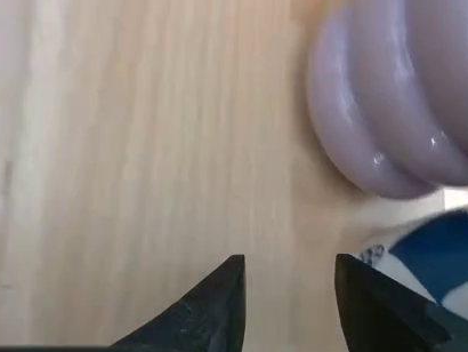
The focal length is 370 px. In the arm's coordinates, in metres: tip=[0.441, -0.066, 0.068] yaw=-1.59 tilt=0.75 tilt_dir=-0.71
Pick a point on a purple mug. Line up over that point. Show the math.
Purple mug: pixel (434, 101)
Spot straight below the gripper: (236, 269)
Offset right in the image ≈ 0.034 m
Offset up in the image ≈ 0.050 m
Image right, in the arm's axes = (cos(yaw), sin(yaw)) = (cos(-1.59), sin(-1.59)) = (-0.019, -1.000)
Image up, in the arm's axes = (-sin(yaw), cos(yaw)) = (1.000, -0.019)
Move = offset right * image right + offset up * image up = 0.034 * (-0.019, -1.000) + 0.050 * (1.000, -0.019) = (0.049, -0.035) m
Goal = tip + move = (0.441, -0.066) + (0.049, -0.035) = (0.490, -0.101) m
Distance to move = sqrt(0.049^2 + (-0.035)^2) = 0.060 m
Lined up already (within 0.02 m)? 0.060 >= 0.02, so no
